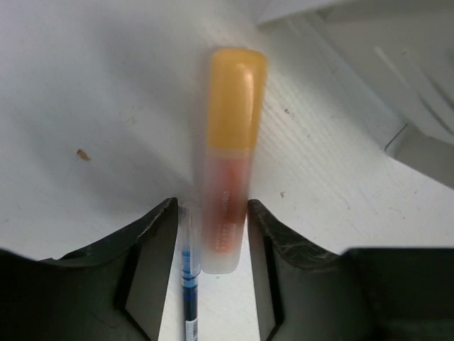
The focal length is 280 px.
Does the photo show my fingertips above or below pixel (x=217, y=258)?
Above

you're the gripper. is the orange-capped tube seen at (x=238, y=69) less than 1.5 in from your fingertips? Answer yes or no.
No

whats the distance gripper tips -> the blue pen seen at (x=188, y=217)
0.7 in

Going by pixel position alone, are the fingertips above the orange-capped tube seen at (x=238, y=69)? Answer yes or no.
No

